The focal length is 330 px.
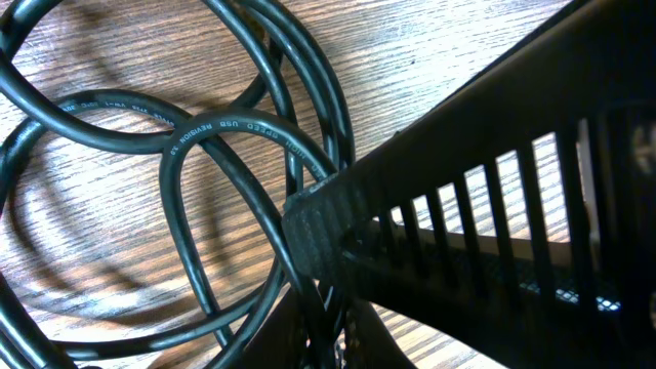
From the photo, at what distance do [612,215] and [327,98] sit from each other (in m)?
0.080

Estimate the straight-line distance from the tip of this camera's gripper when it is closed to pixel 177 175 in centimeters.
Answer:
6.0

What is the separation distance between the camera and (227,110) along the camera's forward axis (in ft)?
0.290

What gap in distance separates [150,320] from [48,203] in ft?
0.180

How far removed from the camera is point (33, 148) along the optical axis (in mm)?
101

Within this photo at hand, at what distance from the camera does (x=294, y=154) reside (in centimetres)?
8.9

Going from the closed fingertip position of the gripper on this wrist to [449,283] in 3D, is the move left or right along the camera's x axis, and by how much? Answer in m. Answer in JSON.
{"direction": "right", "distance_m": 0.022}

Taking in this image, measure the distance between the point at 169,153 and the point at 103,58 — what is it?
3.7 centimetres

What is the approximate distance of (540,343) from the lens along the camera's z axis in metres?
0.048

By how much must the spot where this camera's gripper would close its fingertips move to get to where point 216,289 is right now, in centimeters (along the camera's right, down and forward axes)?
(-4.4, 0.8, 3.7)

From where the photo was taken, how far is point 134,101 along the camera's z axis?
10.2cm

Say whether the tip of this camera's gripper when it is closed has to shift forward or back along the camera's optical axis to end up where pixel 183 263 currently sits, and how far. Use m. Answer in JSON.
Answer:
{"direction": "forward", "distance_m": 0.021}

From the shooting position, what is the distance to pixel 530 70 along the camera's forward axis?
39 millimetres

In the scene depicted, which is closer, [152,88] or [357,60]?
[152,88]

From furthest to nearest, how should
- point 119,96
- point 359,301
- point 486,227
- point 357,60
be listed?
point 486,227
point 357,60
point 119,96
point 359,301

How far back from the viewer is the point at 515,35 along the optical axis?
0.498ft

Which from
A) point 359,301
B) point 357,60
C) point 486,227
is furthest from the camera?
point 486,227

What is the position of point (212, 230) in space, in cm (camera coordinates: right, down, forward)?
(-4.4, 1.7, 12.6)

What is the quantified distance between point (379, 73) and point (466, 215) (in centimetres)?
8.9

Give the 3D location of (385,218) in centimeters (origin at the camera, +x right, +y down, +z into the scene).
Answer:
(1.1, 0.6, 6.3)

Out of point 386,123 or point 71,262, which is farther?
point 386,123

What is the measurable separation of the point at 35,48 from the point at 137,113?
30 millimetres

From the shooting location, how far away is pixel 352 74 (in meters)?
0.130

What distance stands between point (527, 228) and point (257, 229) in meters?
0.150

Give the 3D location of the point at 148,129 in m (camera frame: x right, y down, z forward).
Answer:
(-0.060, -0.019, 0.110)

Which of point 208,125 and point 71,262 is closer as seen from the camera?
point 208,125

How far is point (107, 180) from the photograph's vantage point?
110mm
